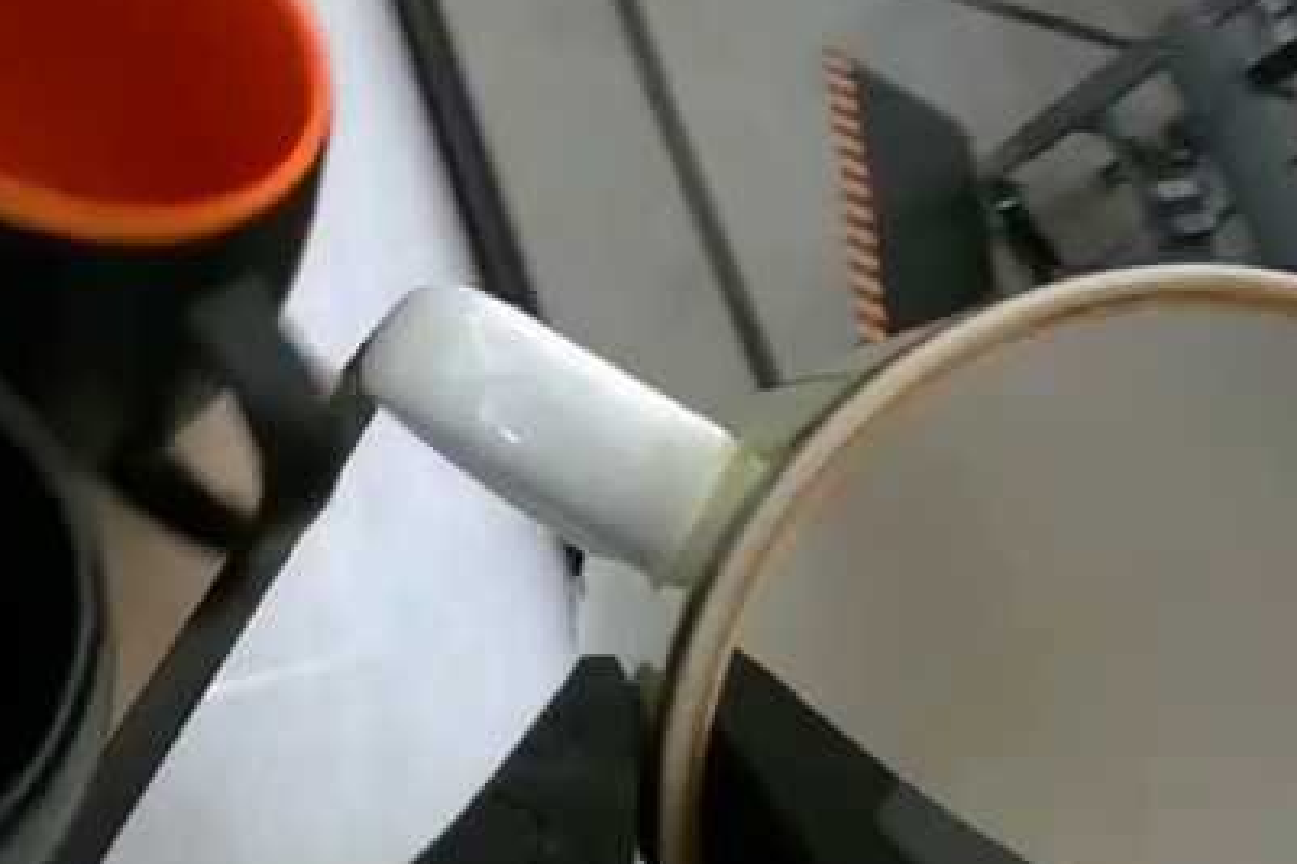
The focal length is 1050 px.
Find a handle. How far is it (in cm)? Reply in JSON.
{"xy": [625, 474], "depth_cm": 10.2}
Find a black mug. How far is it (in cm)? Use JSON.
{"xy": [24, 101], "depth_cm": 19.8}
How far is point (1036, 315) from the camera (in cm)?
10.1
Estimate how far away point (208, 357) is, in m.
0.182
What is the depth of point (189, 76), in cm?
19.6
